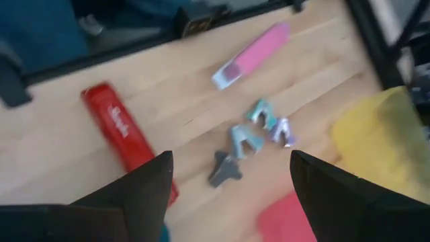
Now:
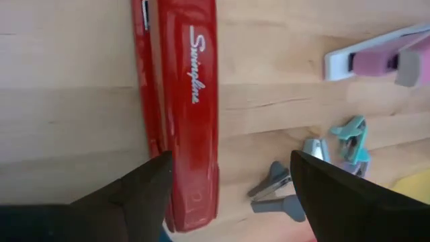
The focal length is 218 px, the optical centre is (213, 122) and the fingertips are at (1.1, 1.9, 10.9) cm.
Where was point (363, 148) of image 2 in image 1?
[271, 117]
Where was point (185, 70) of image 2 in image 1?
[113, 126]
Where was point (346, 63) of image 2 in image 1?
[225, 75]
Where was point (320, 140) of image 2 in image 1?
[239, 125]
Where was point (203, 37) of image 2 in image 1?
[118, 107]
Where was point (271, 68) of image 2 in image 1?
[178, 101]
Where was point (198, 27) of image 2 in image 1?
[111, 106]
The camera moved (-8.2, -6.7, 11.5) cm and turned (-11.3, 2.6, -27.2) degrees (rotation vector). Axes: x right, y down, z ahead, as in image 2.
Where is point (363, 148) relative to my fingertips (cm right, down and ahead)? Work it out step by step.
Match in image 1: (271, 117)
Lens distortion: small
Corrected for the turn = (271, 117) rotated by (11.3, -2.6, 27.2) degrees = (267, 100)
Parallax in x = 267 - 363 = -96 px
Pixels from centre = 267 - 213 = 54 px
Depth = (focal length * move right - pixels from centre * move ahead) / parallax = (218 * (-8.2) - 54 * 11.5) / (-96) = (-1787.6 - 621) / (-96) = -2408.6 / (-96) = 25.1 cm
Right of the camera ≈ 17.5 cm
Down from the camera ≈ 3.1 cm
From the fingertips = (right, down, depth) - fingertips = (17.5, 3.1, 25.1) - (1.1, 1.9, 10.9) = (16.4, 1.2, 14.2) cm
Between the fingers? no
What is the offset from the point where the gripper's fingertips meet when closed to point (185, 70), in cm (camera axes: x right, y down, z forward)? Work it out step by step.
Match in image 1: (113, 126)
Lens distortion: small
Corrected for the turn = (113, 126) rotated by (11.3, -2.6, 27.2) degrees = (117, 32)
Parallax in x = 117 - 185 = -68 px
Pixels from centre = 117 - 213 = -96 px
Depth = (focal length * move right - pixels from centre * move ahead) / parallax = (218 * (-8.2) - (-96) * 11.5) / (-68) = (-1787.6 - (-1104)) / (-68) = -683.6 / (-68) = 10.1 cm
Right of the camera = (x - centre x) * depth / focal length = (185 - 213) * 10.1 / 218 = -1.3 cm
Down from the camera = (y - centre y) * depth / focal length = (70 - 122) * 10.1 / 218 = -2.4 cm
From the fingertips = (right, down, depth) - fingertips = (-1.3, -2.4, 10.1) - (1.1, 1.9, 10.9) = (-2.4, -4.3, -0.8) cm
Between the fingers? no
